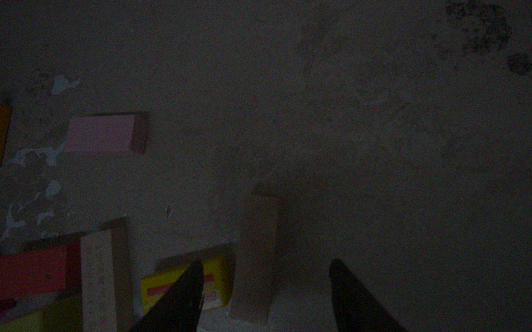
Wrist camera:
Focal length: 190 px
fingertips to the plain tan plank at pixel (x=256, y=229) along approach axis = 4 cm
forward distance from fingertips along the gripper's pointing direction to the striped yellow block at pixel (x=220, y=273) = 2 cm
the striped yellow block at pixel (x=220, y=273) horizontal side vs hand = left
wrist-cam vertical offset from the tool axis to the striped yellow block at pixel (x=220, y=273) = down by 3 cm
